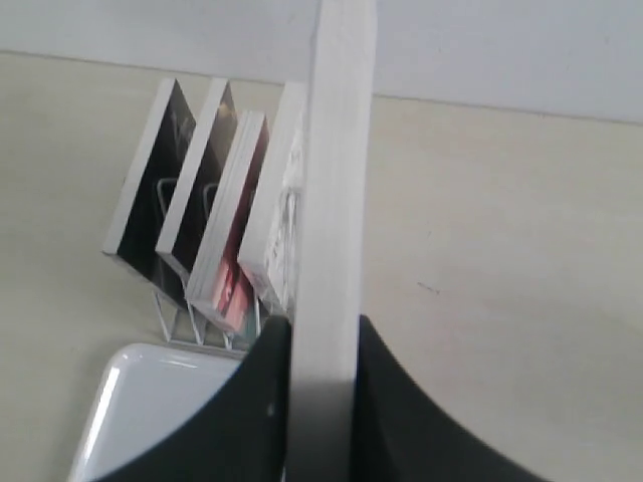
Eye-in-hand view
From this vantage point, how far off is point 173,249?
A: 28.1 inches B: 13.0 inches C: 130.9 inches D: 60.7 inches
B
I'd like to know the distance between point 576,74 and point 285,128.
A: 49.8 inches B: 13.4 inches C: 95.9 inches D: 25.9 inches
B
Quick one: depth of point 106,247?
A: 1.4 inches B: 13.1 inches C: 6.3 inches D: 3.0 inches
B
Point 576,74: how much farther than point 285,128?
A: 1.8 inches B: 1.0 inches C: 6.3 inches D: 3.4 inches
C
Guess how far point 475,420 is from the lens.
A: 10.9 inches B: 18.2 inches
B
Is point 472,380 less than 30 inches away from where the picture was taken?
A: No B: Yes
B
